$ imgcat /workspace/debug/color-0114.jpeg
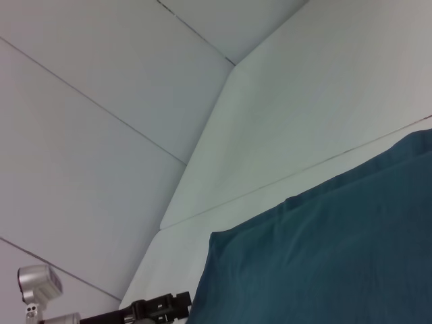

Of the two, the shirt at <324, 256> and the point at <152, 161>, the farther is the point at <152, 161>.
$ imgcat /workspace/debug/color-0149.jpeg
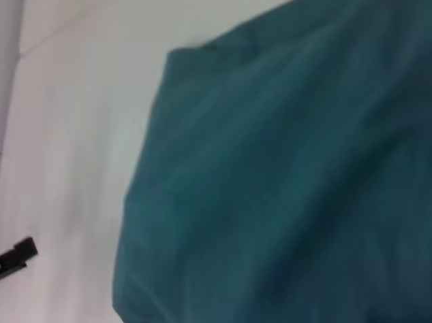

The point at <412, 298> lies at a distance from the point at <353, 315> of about 3 centimeters.
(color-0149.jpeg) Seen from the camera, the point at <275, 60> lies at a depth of 29 centimeters.
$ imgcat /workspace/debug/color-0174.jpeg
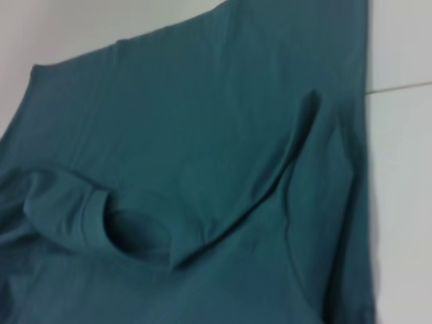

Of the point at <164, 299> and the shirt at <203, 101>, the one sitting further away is the shirt at <203, 101>.
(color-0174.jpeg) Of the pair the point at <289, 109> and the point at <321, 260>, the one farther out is the point at <289, 109>.
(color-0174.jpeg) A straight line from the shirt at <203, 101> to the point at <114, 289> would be 21 centimeters long.
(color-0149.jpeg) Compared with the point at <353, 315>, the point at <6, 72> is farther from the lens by 53 centimeters.
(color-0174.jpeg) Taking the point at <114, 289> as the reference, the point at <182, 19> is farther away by 19 centimeters.
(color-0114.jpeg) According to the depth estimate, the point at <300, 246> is 49 centimeters from the camera.
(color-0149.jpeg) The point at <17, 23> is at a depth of 77 centimeters.
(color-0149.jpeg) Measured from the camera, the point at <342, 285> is 22 centimeters away.
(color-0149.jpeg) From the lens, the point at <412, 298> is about 20 centimeters away.
